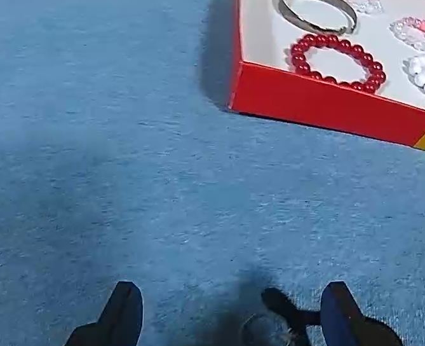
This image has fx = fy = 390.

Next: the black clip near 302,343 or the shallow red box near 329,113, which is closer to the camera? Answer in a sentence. Of the shallow red box near 329,113 and the black clip near 302,343, the one nearer the lens is the black clip.
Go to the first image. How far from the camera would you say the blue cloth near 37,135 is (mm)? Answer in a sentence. Measured from the camera, the blue cloth near 37,135 is 177 millimeters away.
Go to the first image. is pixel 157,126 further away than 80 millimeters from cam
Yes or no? Yes.
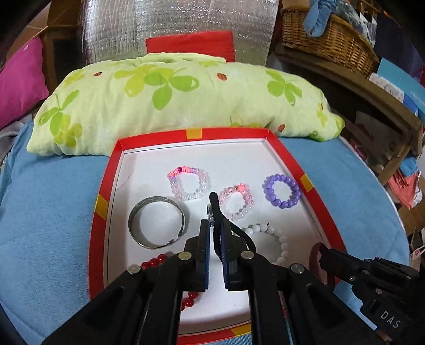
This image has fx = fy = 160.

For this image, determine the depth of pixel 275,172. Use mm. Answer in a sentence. Measured from the camera, pixel 275,172 is 240 millimeters away.
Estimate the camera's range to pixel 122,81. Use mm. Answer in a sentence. Pixel 122,81 is at a depth of 199 millimeters.
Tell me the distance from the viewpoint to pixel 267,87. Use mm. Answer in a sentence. By my estimate, pixel 267,87 is 248 millimeters from the camera.
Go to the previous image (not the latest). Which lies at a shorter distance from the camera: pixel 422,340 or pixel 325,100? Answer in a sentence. Looking at pixel 422,340 and pixel 325,100, the camera sits closer to pixel 422,340.
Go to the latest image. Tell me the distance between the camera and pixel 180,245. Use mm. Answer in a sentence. The camera is separated from pixel 180,245 by 154 millimeters.
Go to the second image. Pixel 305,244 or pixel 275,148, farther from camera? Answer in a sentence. Between pixel 305,244 and pixel 275,148, the greater distance from the camera belongs to pixel 275,148.
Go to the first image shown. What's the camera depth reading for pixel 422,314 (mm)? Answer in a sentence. Pixel 422,314 sits 150 millimeters from the camera.
